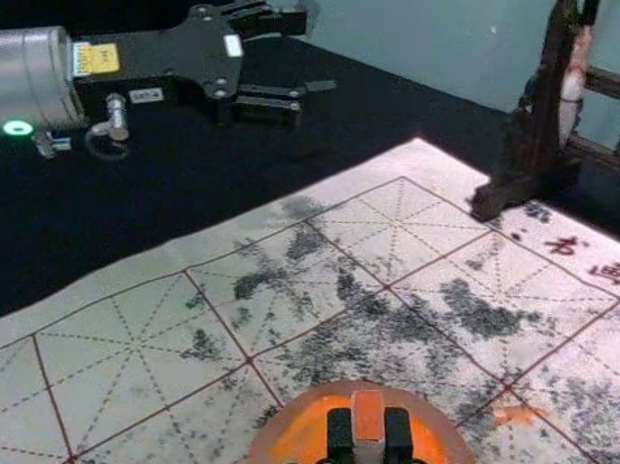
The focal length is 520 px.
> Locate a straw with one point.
I can't spot any straw.
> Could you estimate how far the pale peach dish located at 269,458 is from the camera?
Around 8.9 inches.
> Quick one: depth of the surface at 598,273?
Its depth is about 12.3 inches.
